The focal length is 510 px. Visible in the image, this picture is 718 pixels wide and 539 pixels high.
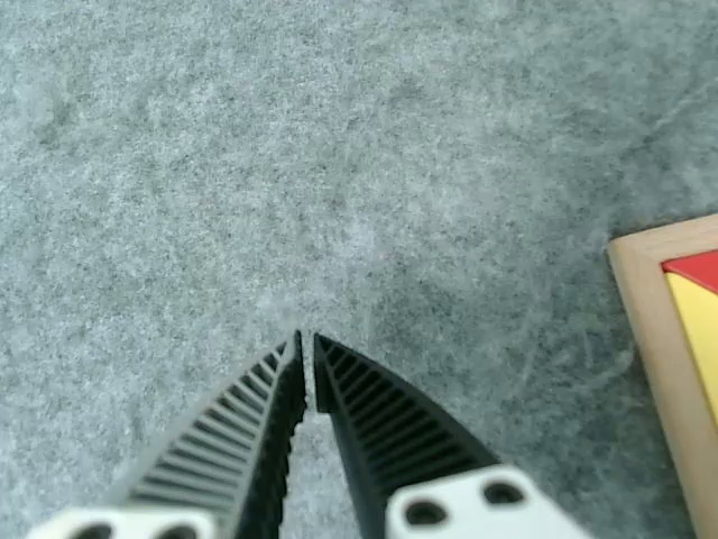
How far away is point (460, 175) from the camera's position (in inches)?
6.20

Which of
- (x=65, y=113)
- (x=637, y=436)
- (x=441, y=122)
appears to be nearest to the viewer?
(x=637, y=436)

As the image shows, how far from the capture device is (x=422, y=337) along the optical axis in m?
0.153

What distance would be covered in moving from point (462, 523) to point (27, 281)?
0.603ft

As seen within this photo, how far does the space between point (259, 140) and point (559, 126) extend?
97mm

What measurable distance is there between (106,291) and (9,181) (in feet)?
0.209

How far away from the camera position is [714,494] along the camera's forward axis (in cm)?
12.6

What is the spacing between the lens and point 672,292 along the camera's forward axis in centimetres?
13.4

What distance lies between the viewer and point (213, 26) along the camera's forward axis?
7.26 inches

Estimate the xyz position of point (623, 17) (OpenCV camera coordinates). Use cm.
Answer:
(7.9, -7.8, 15.2)

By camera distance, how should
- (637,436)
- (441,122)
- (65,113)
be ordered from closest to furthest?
(637,436) < (441,122) < (65,113)

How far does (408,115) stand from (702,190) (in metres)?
0.088

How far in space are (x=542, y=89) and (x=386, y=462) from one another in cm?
12.4

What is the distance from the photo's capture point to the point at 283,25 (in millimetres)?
178

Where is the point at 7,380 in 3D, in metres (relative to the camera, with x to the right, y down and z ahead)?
(-0.127, 0.036, 0.182)

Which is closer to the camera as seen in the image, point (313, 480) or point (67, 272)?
point (313, 480)

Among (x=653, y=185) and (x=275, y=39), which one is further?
(x=275, y=39)

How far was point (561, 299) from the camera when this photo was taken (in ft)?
0.479

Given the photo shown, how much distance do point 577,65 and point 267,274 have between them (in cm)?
11.6

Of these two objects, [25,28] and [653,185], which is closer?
[653,185]

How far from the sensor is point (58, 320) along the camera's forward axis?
18.2 centimetres

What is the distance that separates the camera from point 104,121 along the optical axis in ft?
0.621

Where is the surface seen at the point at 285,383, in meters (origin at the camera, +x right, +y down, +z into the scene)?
(-0.016, 0.022, 0.107)
